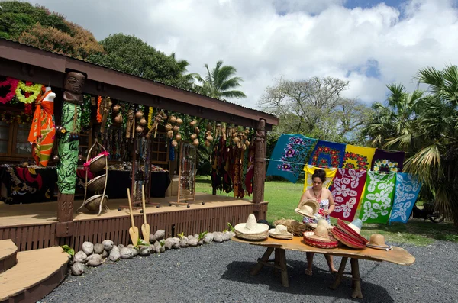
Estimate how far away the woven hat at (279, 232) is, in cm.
411.7
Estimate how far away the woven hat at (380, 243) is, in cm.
389.5
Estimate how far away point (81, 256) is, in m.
4.48
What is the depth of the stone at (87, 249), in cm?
467.4
